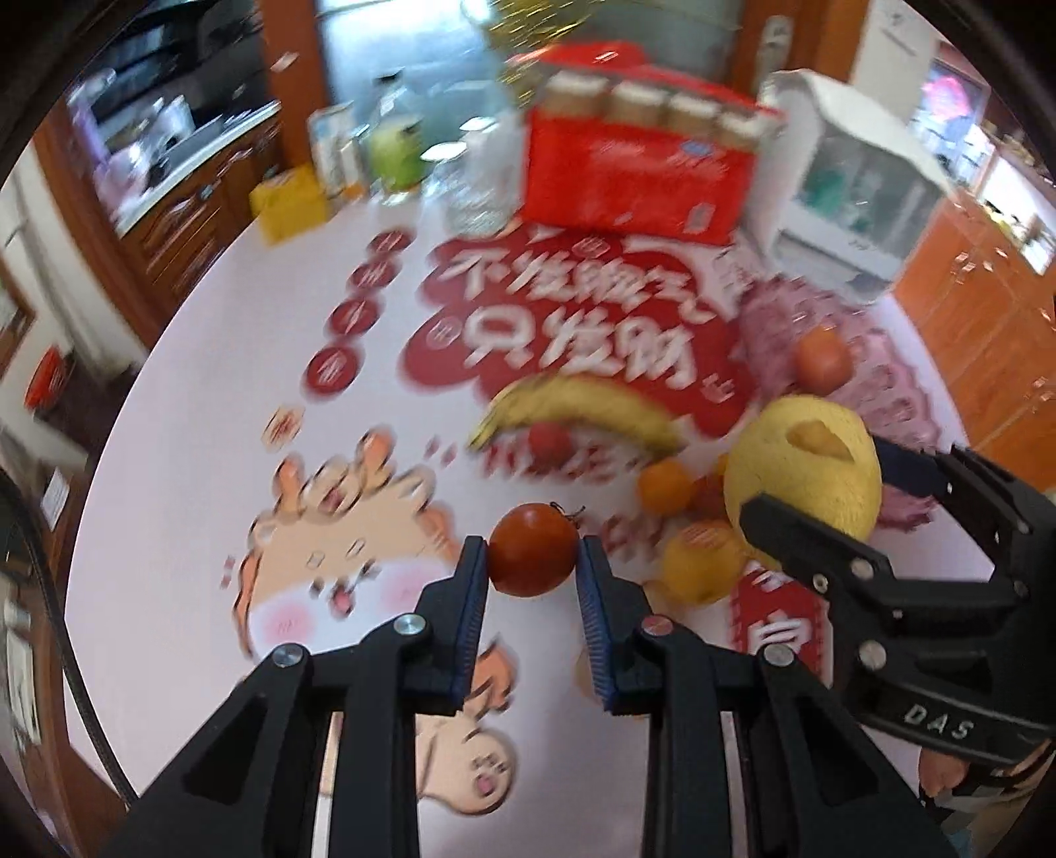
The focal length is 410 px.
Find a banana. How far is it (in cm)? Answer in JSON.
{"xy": [581, 408], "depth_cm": 28.5}
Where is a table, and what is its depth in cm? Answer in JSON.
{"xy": [198, 408], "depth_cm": 30.5}
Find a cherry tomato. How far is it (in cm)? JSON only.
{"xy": [531, 550], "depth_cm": 11.7}
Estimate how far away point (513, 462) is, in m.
0.295
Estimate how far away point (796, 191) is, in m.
0.335
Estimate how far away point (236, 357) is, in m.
0.336
